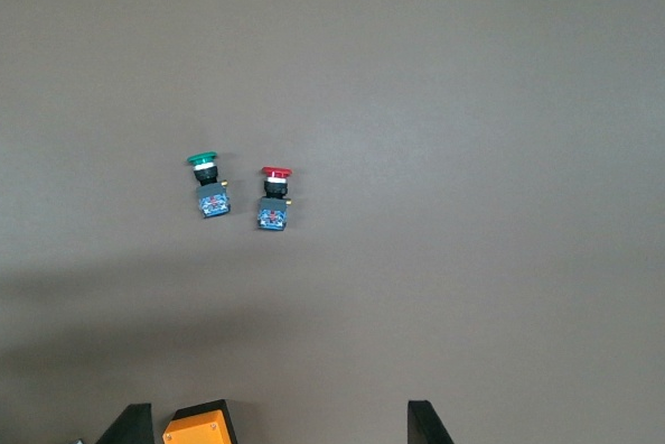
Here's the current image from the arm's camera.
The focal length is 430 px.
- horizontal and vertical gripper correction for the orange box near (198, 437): Left by 13cm; down by 22cm
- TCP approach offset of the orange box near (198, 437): 36cm
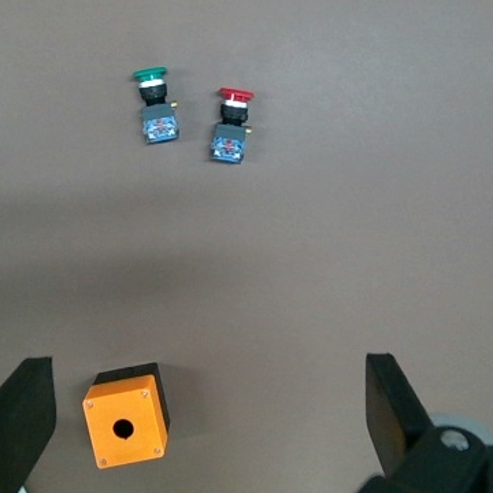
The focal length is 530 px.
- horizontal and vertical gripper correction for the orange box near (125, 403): Left by 11cm; down by 23cm
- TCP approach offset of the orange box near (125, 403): 36cm
